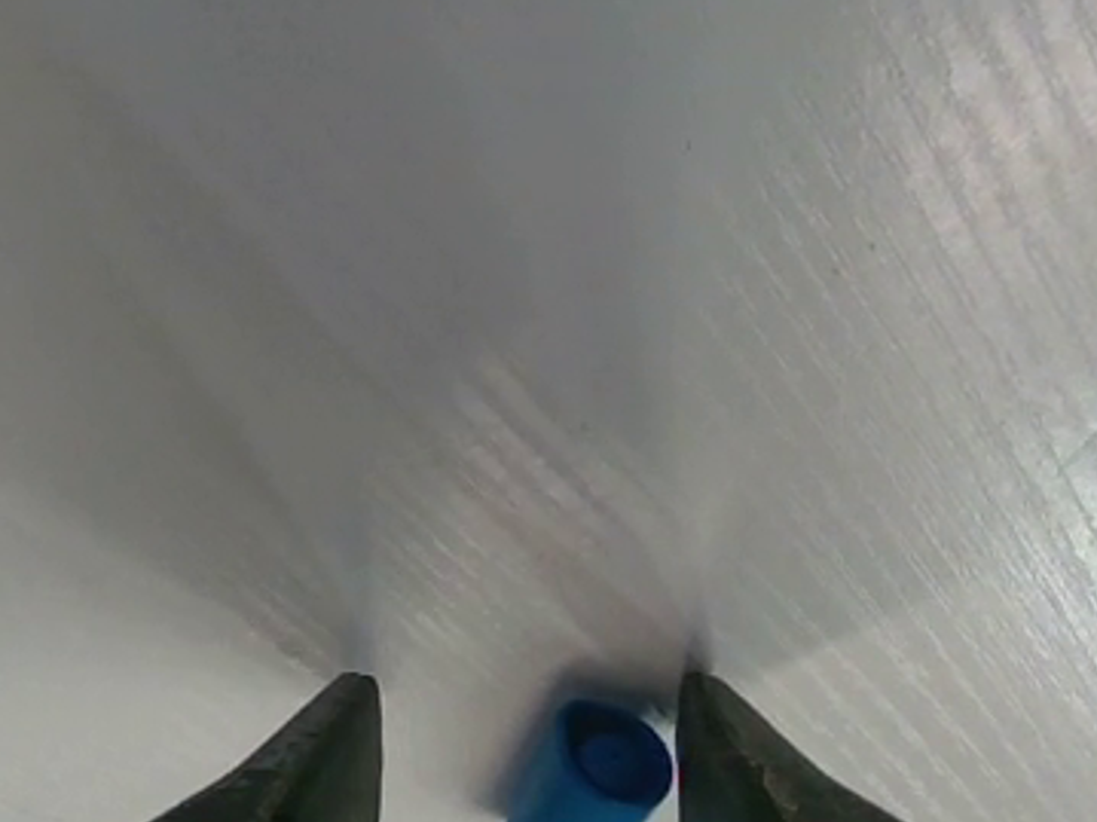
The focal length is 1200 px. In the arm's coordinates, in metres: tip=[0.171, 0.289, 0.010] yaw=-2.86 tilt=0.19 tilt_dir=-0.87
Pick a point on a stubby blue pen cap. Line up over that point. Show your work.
Stubby blue pen cap: at (597, 777)
Where the gripper would land: (527, 678)
Gap right in the image ≈ 0.009 m
Gap up in the image ≈ -0.007 m
Image right, in the arm's axes = (cos(yaw), sin(yaw)) = (cos(-2.86), sin(-2.86)) = (-0.961, -0.278)
Image up, in the arm's axes = (-sin(yaw), cos(yaw)) = (0.278, -0.961)
Move = gap right × image right + gap up × image up = 0.009 × (-0.961, -0.278) + (-0.007) × (0.278, -0.961) = (-0.011, 0.004) m
Goal = tip + move = (0.171, 0.289) + (-0.011, 0.004) = (0.160, 0.293) m
Distance to move = √((-0.011)² + 0.004²) = 0.012 m
Lined up to begin with (within 0.02 m)? 0.012 < 0.02, so yes
